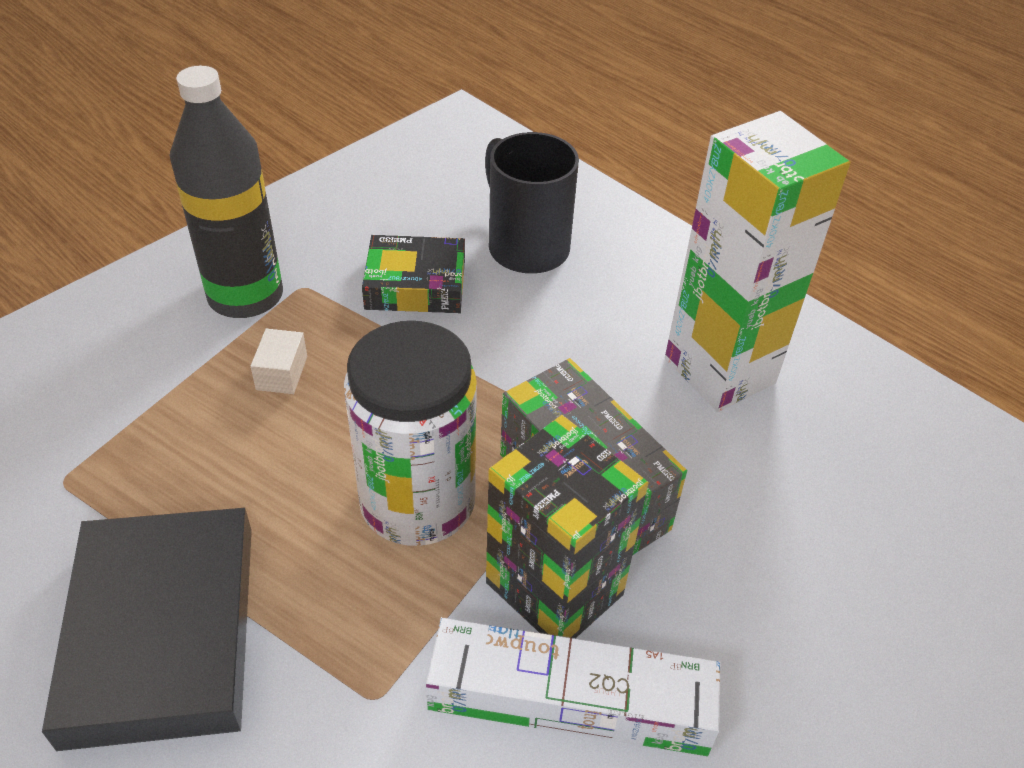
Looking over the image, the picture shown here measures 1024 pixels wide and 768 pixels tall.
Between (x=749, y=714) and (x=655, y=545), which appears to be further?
(x=655, y=545)

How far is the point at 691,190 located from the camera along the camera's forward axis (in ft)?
7.358

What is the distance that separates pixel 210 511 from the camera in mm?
709

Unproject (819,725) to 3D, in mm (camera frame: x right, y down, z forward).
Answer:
(199, 220, 651)

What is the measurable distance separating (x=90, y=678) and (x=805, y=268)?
56.3cm

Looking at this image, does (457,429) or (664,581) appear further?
(664,581)

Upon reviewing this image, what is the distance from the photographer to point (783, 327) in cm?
79.2

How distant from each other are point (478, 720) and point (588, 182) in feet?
1.910

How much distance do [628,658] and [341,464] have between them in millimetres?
274

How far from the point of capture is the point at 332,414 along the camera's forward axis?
81.2 cm

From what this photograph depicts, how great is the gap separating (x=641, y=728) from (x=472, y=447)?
0.211 m

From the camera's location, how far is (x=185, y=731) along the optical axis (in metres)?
0.624

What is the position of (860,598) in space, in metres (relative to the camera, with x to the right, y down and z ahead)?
(0.247, 0.152, 0.715)

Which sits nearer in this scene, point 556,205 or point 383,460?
point 383,460

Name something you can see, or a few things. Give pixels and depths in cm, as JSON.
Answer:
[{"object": "box", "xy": [152, 631], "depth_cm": 64.6}, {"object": "jar", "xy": [413, 431], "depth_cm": 63.1}]

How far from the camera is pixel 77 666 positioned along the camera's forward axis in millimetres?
628

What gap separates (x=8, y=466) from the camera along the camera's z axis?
2.521ft

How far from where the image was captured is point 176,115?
2.373m
